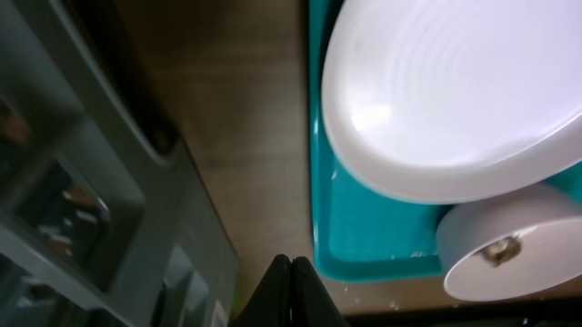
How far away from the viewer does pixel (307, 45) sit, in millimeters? 149 mm
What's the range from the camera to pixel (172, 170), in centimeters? 17.3 cm
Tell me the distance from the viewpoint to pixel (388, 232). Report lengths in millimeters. 266 mm
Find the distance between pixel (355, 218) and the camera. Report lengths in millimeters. 248 mm
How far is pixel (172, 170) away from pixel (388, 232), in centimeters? 19.2 cm
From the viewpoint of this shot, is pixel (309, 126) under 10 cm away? no
